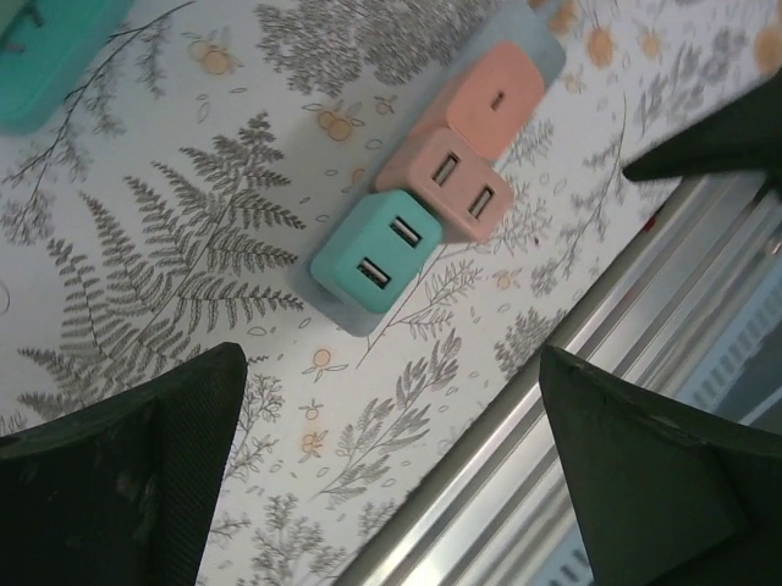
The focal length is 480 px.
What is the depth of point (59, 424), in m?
0.084
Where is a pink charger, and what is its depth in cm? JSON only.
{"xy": [486, 103], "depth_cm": 17.3}
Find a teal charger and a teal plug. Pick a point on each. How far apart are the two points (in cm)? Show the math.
Teal charger: pixel (39, 73), depth ≈ 16.0 cm
Teal plug: pixel (381, 244), depth ≈ 16.1 cm
Offset in the image plane ≈ 12.9 cm
Depth offset = 16.1 - 16.0 = 0.1 cm
Straight-line distance = sqrt(offset in the image plane^2 + depth offset^2) = sqrt(12.9^2 + 0.1^2) = 12.9 cm
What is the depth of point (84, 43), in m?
0.168
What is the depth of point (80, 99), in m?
0.190
